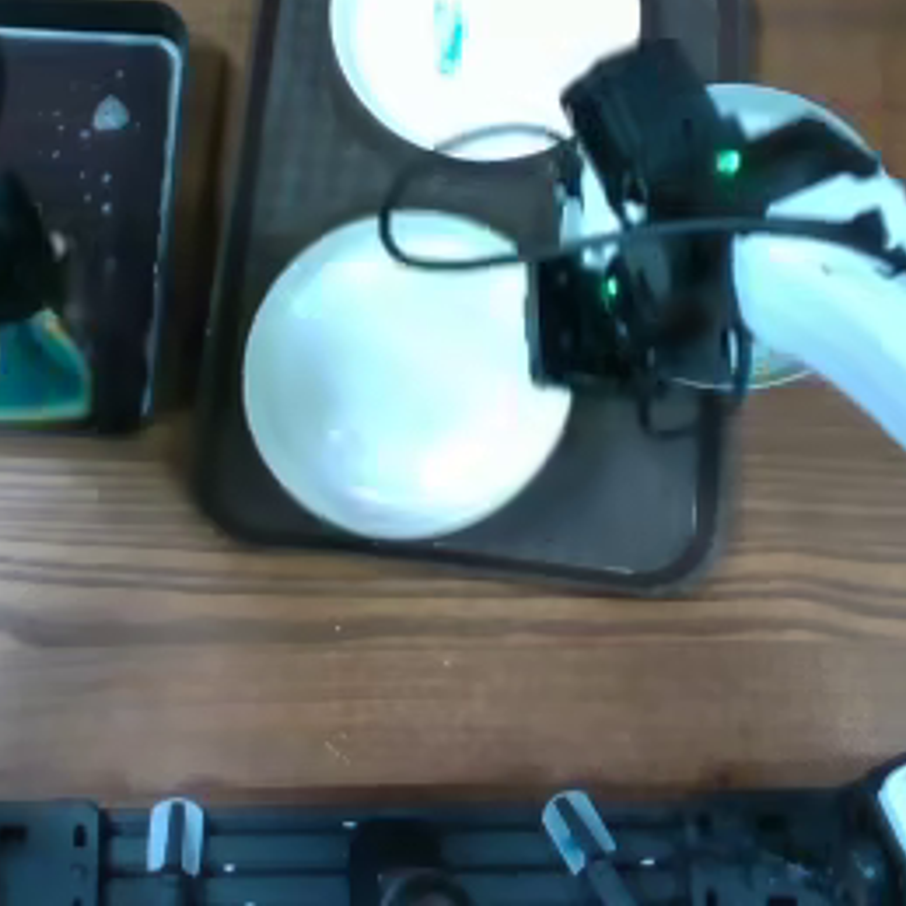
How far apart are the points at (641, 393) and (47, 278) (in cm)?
29.5
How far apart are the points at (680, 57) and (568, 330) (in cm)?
15.1
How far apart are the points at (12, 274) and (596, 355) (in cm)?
28.4
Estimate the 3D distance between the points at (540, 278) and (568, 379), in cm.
5.4
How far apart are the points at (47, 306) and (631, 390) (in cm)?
28.8
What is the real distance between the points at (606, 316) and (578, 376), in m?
0.032
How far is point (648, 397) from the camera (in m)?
0.794
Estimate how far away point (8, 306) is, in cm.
76.2
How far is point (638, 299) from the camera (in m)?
0.738
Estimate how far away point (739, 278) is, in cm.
60.6
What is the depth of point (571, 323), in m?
0.777
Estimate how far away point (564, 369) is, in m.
0.767
